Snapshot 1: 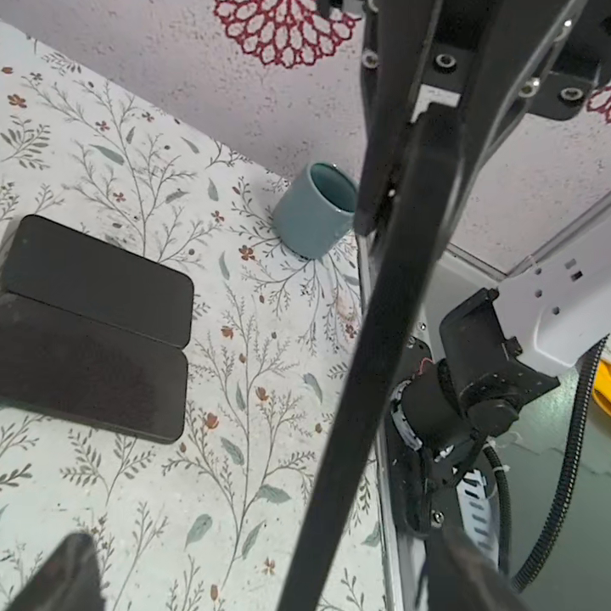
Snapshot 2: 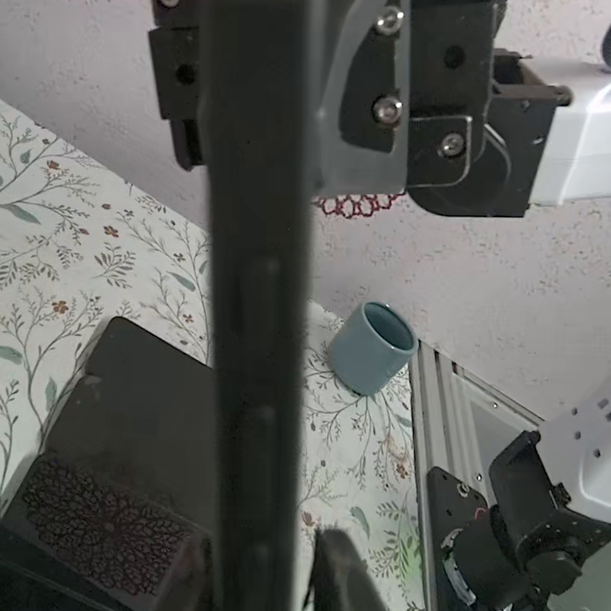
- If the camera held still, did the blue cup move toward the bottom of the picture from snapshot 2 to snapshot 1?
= no
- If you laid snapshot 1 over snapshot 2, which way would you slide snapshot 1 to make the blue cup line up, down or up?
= down
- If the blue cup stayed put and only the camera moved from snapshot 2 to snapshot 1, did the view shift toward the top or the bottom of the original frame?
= the bottom
